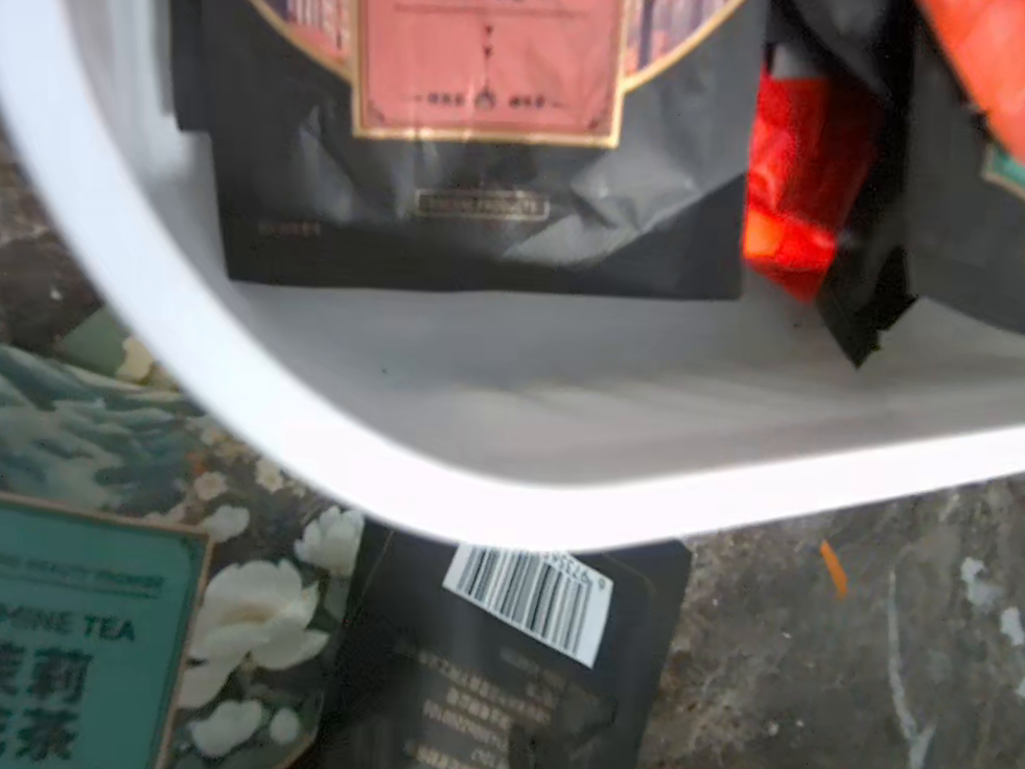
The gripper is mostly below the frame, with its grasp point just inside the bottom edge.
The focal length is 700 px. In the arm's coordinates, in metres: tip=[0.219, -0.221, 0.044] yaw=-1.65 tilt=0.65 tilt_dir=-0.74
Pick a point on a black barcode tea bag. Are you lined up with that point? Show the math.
Black barcode tea bag: pixel (528, 611)
Spot straight below the gripper: (407, 697)
Offset right in the image ~ 0.024 m
Offset up in the image ~ 0.010 m
Image right, in the arm's axes = (cos(yaw), sin(yaw)) = (cos(-1.65), sin(-1.65)) = (-0.079, -0.997)
Image up, in the arm's axes = (-sin(yaw), cos(yaw)) = (0.997, -0.079)
Move = offset right * image right + offset up * image up = 0.024 * (-0.079, -0.997) + 0.010 * (0.997, -0.079) = (0.008, -0.025) m
Goal = tip + move = (0.219, -0.221) + (0.008, -0.025) = (0.227, -0.246) m
Distance to move = sqrt(0.008**2 + (-0.025)**2) = 0.026 m
Lined up (within 0.02 m)? 0.026 >= 0.02, so no
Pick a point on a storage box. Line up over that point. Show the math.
Storage box: pixel (567, 495)
Spot straight below the gripper: (407, 697)
Offset right in the image ~ -0.006 m (measured parallel to the ground, though from here the point appears right of the landing spot)
Offset up in the image ~ 0.039 m
Image right, in the arm's axes = (cos(yaw), sin(yaw)) = (cos(-1.65), sin(-1.65)) = (-0.079, -0.997)
Image up, in the arm's axes = (-sin(yaw), cos(yaw)) = (0.997, -0.079)
Move = offset right * image right + offset up * image up = -0.006 * (-0.079, -0.997) + 0.039 * (0.997, -0.079) = (0.039, 0.003) m
Goal = tip + move = (0.219, -0.221) + (0.039, 0.003) = (0.258, -0.218) m
Distance to move = sqrt(0.039**2 + 0.003**2) = 0.039 m
Already lined up (within 0.02 m)? 0.039 >= 0.02, so no
